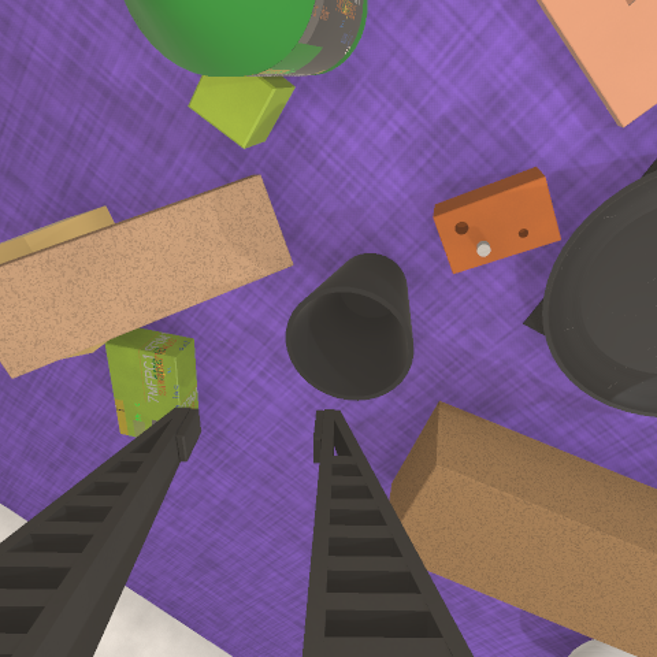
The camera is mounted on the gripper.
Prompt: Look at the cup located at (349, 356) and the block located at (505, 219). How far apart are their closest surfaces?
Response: around 3.1 centimetres

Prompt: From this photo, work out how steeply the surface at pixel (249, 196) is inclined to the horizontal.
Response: around 33 degrees

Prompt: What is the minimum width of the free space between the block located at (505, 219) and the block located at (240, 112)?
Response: around 11.1 centimetres

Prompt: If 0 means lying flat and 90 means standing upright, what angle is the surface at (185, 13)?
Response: around 61 degrees

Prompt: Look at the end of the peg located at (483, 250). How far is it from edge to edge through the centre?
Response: around 0.7 centimetres

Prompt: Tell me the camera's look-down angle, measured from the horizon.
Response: around 59 degrees

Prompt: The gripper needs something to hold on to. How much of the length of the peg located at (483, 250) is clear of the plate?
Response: around 0.7 centimetres

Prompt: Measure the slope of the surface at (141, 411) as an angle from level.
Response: around 0 degrees

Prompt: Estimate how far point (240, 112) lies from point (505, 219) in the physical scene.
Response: around 16.1 centimetres

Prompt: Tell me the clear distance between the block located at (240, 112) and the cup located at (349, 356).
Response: around 8.9 centimetres

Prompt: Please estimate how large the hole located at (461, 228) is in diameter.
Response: around 0.8 centimetres

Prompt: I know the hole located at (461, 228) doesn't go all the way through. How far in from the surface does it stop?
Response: around 1.5 centimetres

